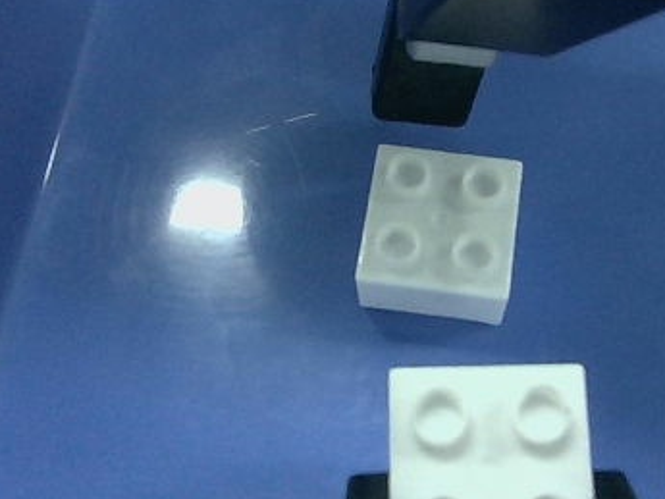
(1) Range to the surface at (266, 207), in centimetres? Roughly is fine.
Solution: Roughly 21 cm.
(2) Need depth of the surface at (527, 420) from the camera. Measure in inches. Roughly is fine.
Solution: Roughly 5 in.
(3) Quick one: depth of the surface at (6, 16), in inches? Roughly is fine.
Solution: Roughly 8 in.
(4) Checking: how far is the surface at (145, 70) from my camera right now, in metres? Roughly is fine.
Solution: Roughly 0.23 m.
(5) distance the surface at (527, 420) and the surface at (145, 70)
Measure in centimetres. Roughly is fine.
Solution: Roughly 14 cm.
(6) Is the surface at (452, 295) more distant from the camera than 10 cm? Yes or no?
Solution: Yes.
